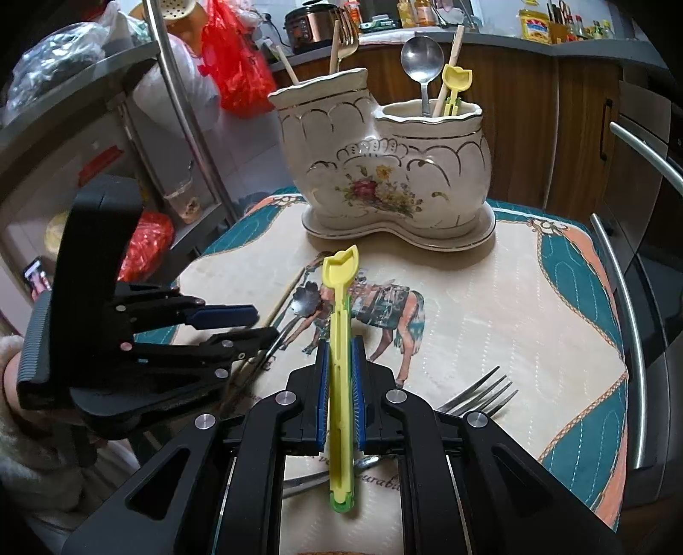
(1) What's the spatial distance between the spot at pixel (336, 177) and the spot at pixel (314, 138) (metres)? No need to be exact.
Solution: They're about 0.03m apart.
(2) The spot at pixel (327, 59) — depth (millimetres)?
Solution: 775mm or so.
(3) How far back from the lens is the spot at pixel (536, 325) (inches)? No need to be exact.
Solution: 6in or so.
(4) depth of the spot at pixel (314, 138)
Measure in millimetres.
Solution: About 168mm.
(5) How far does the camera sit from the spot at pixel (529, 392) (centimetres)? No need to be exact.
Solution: About 12cm.
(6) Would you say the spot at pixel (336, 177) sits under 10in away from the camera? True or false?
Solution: True.
